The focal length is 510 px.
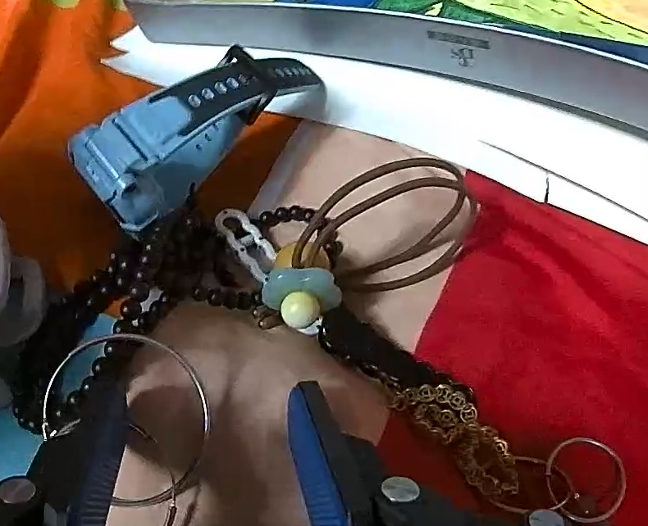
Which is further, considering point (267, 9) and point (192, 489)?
point (267, 9)

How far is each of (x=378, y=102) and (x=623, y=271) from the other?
0.384 feet

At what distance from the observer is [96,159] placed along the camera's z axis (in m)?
0.144

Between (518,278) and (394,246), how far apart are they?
0.152 ft

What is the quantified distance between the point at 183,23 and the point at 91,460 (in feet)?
0.708

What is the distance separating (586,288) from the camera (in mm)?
161

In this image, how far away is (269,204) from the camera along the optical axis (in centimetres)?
19.5

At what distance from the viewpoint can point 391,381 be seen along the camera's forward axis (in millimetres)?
151

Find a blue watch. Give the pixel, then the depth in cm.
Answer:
[157, 148], 14.7 cm

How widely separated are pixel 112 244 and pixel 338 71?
11.8cm

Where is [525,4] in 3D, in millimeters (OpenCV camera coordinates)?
(102, -119, 204)

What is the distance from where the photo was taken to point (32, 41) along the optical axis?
0.272m

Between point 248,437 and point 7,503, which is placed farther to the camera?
point 248,437

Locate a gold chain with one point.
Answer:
[452, 425]

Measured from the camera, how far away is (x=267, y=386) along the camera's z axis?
0.426 ft

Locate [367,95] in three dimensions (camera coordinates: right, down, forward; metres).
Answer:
(0.020, -0.069, 0.202)

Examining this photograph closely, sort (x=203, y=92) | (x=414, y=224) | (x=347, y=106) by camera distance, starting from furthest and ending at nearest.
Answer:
(x=347, y=106) → (x=414, y=224) → (x=203, y=92)

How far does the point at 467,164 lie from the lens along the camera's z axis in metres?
0.189

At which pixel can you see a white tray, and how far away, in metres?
[501,42], 0.157 metres

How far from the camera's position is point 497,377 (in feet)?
0.501
